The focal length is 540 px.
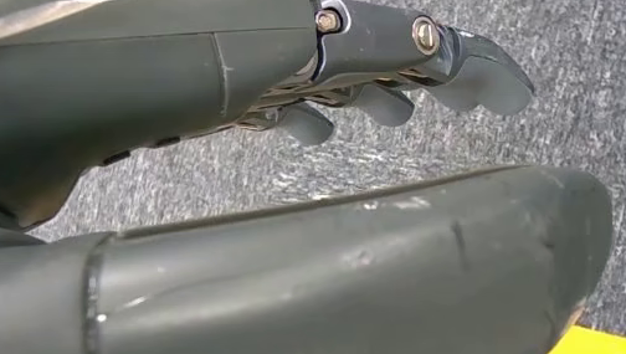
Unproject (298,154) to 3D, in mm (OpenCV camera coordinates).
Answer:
(-19, -32, 837)

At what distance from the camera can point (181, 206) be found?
37.27 inches

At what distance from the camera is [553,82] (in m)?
0.65

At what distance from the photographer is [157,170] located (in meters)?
0.99

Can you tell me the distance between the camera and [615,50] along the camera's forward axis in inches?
24.19

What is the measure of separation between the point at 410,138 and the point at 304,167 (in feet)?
0.57

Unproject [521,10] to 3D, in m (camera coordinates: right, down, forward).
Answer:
(0.268, -0.215, 0.685)

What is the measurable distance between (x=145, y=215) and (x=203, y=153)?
0.16 meters

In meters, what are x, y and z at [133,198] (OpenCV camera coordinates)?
(-0.316, 0.040, 1.011)

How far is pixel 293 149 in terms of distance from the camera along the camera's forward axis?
0.84 metres

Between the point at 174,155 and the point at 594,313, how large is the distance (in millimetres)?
714

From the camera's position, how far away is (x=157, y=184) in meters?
0.98

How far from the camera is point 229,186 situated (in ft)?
2.95

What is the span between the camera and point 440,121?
2.369ft

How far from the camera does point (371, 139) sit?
0.77 meters
